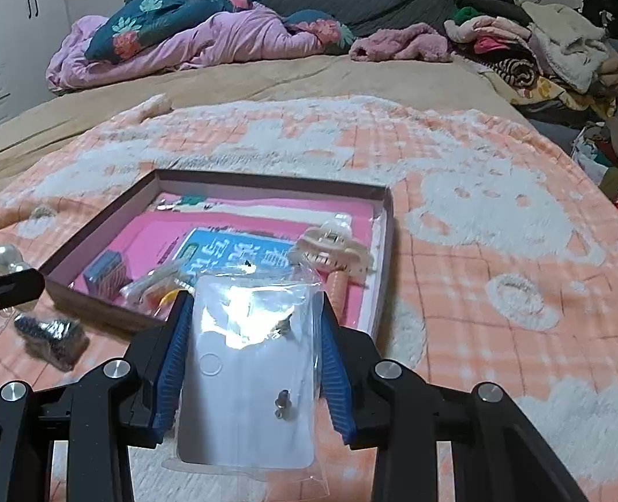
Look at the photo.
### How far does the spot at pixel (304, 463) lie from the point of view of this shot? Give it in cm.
9.1 centimeters

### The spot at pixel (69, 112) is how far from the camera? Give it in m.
0.975 meters

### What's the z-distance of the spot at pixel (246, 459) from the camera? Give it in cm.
9.1 centimeters

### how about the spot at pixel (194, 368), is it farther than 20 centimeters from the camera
no

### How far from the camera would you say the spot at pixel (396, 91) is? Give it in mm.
858 millimeters

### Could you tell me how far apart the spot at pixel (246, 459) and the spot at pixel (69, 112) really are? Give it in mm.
1327 millimeters

